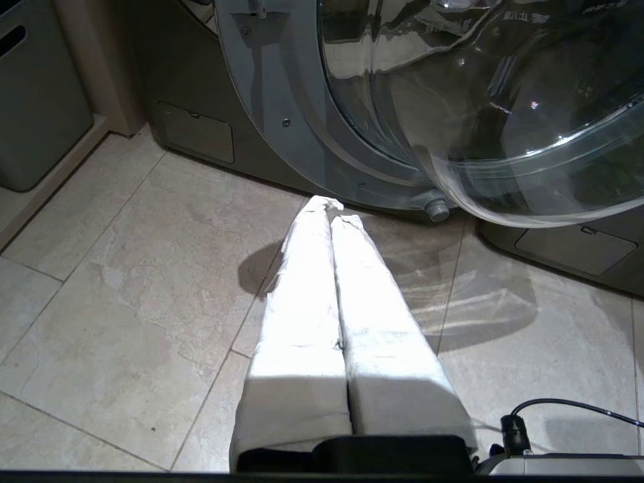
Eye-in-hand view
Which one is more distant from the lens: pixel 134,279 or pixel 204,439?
pixel 134,279

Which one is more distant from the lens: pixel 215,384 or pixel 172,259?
pixel 172,259

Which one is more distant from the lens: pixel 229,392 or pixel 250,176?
pixel 250,176

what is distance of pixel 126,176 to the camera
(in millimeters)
906

